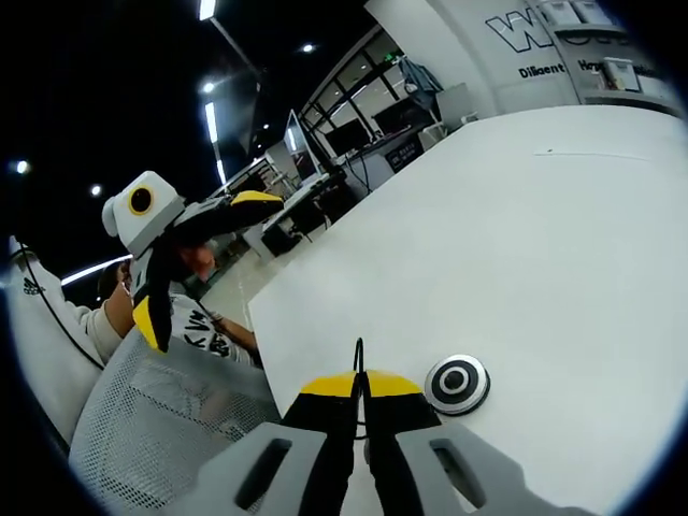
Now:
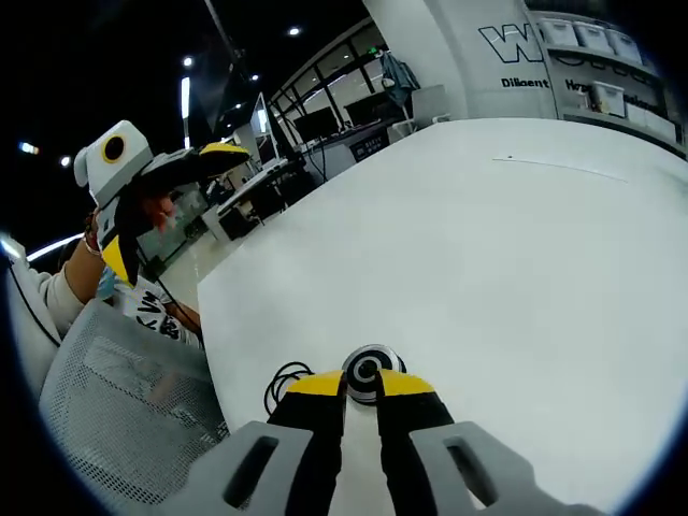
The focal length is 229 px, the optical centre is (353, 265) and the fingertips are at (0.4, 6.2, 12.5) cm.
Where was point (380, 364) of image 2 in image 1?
[466, 376]
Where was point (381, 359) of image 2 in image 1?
[466, 368]
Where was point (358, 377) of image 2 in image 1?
[444, 388]
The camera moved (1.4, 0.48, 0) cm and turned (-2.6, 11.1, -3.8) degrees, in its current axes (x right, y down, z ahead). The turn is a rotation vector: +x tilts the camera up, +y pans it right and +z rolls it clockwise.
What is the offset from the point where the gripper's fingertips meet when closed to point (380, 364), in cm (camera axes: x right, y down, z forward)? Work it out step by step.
In image 1: (466, 376)
Lens distortion: too large to triangulate
Depth by eye ≈ 13.4 cm
Right of the camera ≈ 1.7 cm
Down from the camera ≈ 6.3 cm
Offset = (right, down, depth) - fingertips = (1.7, 6.3, 13.4) - (0.4, 6.2, 12.5) = (1.3, 0.1, 0.9) cm
If I closed now, would that point be between the fingertips? maybe
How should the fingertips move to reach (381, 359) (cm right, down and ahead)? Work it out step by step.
In image 1: (466, 368)
Lens distortion: too large to triangulate
Depth by eye ≈ 13.8 cm
Right of the camera ≈ 1.8 cm
Down from the camera ≈ 6.1 cm
Offset = (right, down, depth) - fingertips = (1.8, 6.1, 13.8) - (0.4, 6.2, 12.5) = (1.4, -0.1, 1.3) cm
If I closed now, would that point be between the fingertips? maybe
